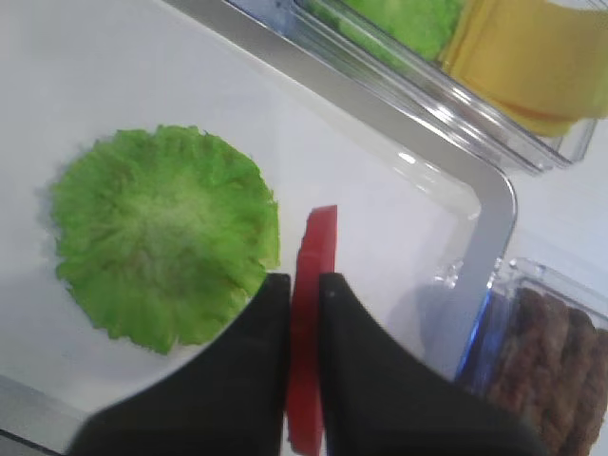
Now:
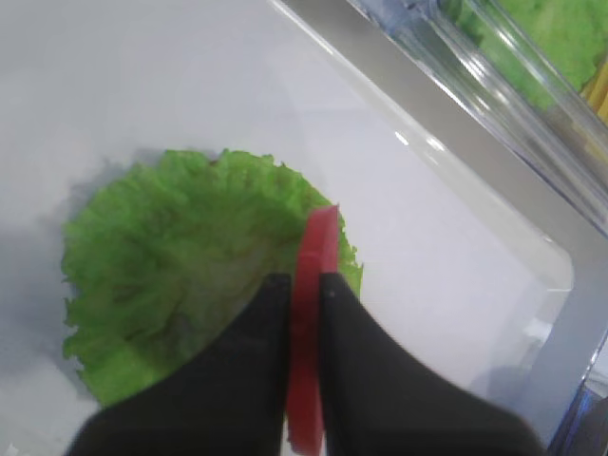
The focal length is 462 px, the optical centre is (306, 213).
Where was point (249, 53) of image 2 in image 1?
[179, 61]
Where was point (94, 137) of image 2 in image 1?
[71, 132]
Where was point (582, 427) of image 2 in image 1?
[488, 316]
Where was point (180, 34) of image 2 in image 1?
[126, 54]
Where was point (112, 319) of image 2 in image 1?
[91, 252]
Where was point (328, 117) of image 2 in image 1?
[246, 100]
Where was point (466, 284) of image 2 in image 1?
[382, 218]
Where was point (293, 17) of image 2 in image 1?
[209, 32]
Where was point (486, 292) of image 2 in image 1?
[401, 223]
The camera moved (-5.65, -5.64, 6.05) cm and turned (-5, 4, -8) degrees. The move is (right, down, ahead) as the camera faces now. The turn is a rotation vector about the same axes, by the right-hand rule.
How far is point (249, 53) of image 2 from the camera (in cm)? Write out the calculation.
Same point in image 1: (179, 61)
Lens distortion: small
Corrected for the turn = (179, 61) rotated by (5, -4, 8) degrees = (165, -8)
Shift in x = 165 − 249 = -84 px
Pixels from centre = 165 − 306 = -141 px
Depth = (focal length × move right − pixels from centre × move ahead) / shift = (462 × (-5.65) − (-141) × 6.05) / (-84) = (-2610.3 − (-853.05)) / (-84) = -1757.25 / (-84) = 20.9 cm
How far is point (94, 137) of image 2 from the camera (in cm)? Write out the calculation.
Same point in image 1: (71, 132)
Lens distortion: small
Corrected for the turn = (71, 132) rotated by (5, -4, 8) degrees = (40, 49)
Shift in y = 49 − 137 = -88 px
Pixels from centre = 49 − 213 = -164 px
Depth = (focal length × move down − pixels from centre × move ahead) / shift = (462 × (-5.64) − (-164) × 6.05) / (-88) = (-2605.68 − (-992.2)) / (-88) = -1613.48 / (-88) = 18.3 cm
